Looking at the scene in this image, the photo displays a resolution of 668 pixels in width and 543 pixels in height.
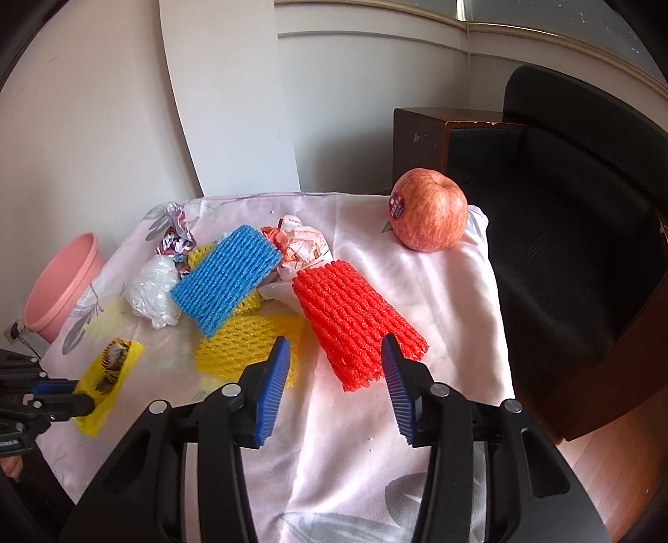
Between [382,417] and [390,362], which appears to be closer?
[390,362]

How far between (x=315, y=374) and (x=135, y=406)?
0.532 ft

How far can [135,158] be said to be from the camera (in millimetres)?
509

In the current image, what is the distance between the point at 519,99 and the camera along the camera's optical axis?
0.577 m

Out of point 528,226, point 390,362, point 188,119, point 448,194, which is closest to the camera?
point 390,362

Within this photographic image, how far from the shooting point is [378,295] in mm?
180

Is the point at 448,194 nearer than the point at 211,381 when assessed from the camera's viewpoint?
No

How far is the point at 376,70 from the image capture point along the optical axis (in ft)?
2.503

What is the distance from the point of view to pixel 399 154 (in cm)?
62.6

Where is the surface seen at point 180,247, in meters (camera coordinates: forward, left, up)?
(0.253, 0.178, 0.032)

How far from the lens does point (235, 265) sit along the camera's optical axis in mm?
190

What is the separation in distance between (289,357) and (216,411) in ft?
0.184

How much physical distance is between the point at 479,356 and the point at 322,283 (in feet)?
0.412

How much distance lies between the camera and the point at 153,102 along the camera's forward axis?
0.438 meters

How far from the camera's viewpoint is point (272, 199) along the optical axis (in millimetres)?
323

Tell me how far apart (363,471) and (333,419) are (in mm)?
40

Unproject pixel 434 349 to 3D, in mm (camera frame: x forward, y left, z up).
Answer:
(174, -72, -55)
